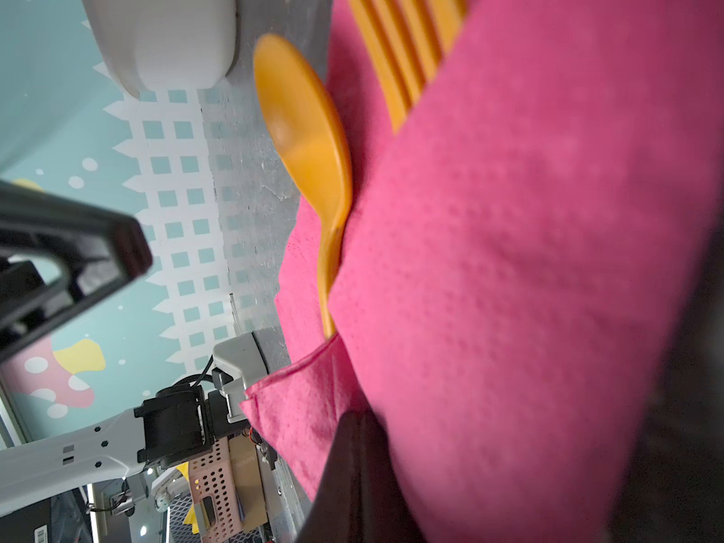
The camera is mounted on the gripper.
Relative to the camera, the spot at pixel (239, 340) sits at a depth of thirty-eight centimetres.
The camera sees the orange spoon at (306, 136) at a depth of eight centimetres.
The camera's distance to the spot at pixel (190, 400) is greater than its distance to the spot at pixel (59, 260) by thirty-two centimetres.
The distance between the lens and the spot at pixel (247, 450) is seventy-four centimetres.
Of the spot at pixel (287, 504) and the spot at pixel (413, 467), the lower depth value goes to the spot at pixel (413, 467).
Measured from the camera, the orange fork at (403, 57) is five centimetres away.
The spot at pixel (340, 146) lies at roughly seven centimetres from the camera.
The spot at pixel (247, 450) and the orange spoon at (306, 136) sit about eighty-three centimetres from each other.
